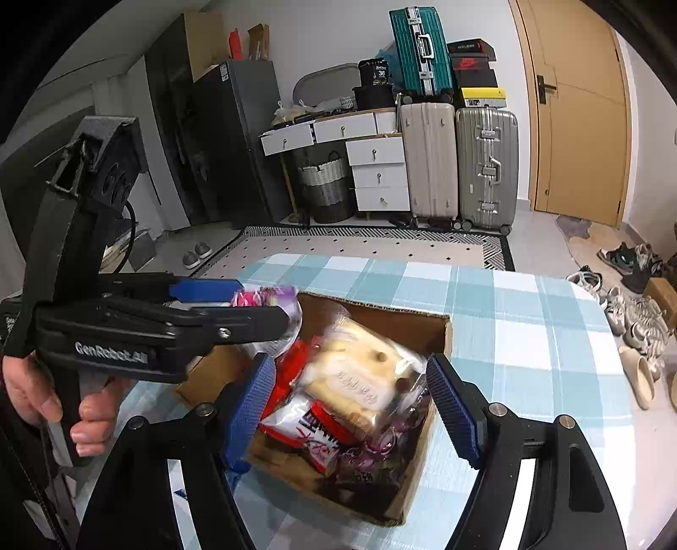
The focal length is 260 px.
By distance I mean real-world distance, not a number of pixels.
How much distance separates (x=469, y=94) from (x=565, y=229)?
1092 millimetres

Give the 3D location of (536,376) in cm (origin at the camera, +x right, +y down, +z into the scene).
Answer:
(20.7, 9.2, 22.4)

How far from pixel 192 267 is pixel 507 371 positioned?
6.591 feet

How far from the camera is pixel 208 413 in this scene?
2.75 inches

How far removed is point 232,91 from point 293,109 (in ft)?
1.60

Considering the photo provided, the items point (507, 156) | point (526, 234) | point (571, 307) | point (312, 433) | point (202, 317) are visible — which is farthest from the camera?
point (526, 234)

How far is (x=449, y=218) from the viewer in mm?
1442

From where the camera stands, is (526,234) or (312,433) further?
(526,234)

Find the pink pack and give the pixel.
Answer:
(262,296)

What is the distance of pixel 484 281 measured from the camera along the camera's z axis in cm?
36.6

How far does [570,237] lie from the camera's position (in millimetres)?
1209

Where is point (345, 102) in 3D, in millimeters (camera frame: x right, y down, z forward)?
(-34, -1286, 1406)

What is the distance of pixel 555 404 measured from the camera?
19.0 centimetres

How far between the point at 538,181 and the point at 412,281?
5.995 ft

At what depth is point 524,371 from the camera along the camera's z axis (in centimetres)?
23.4

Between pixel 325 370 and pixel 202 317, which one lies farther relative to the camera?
pixel 325 370

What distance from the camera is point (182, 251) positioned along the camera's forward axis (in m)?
2.05

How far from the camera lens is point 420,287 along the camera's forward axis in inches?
15.08
